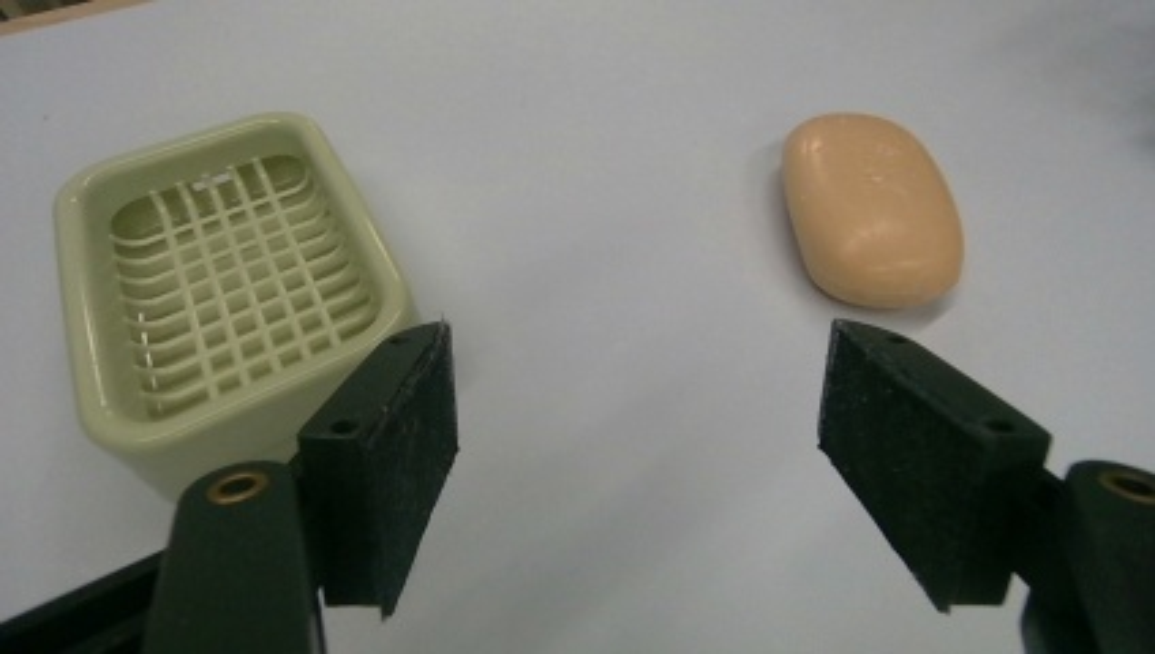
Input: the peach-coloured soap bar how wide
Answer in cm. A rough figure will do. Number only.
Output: 5
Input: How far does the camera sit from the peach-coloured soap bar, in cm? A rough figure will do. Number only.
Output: 20
